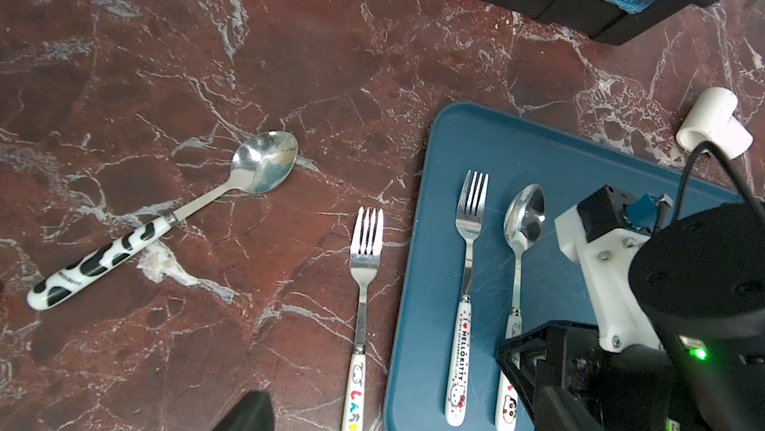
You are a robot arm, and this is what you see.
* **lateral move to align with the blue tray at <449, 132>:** right: 1.5 inches
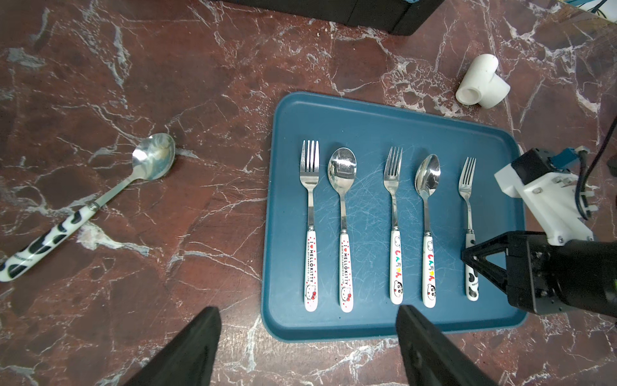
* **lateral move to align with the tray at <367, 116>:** right: 3.2 inches
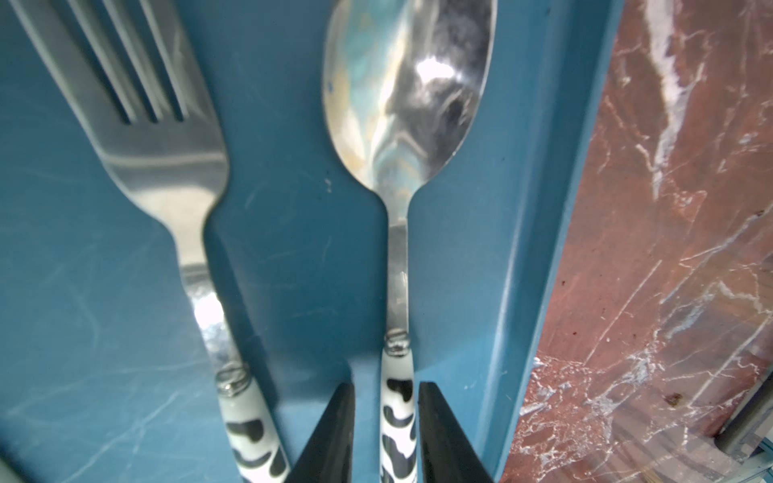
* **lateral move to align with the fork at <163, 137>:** left: 1.9 inches
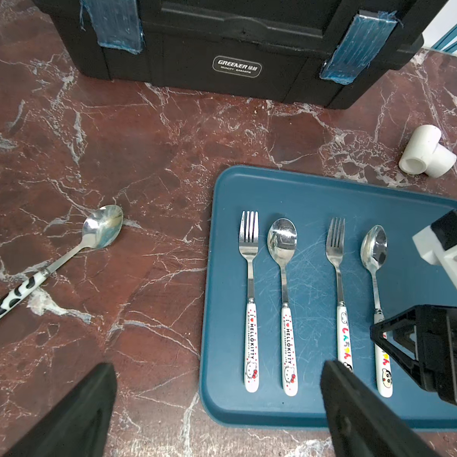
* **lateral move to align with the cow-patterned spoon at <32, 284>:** left: 7.3 inches
